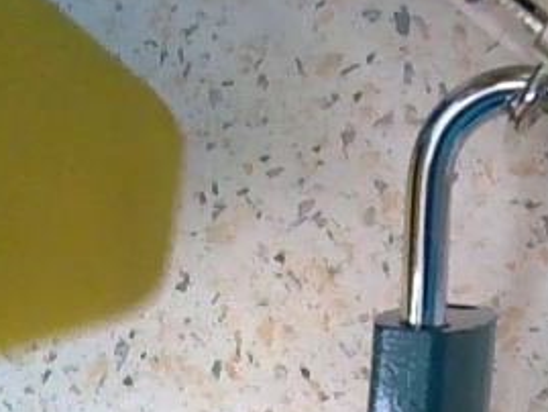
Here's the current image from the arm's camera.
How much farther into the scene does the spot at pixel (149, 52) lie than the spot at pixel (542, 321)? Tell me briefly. Just about 4.5 cm.
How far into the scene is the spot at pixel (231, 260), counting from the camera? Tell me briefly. Looks like 14.6 cm.
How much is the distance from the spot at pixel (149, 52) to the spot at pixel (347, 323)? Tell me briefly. Best guess: 6.7 cm.
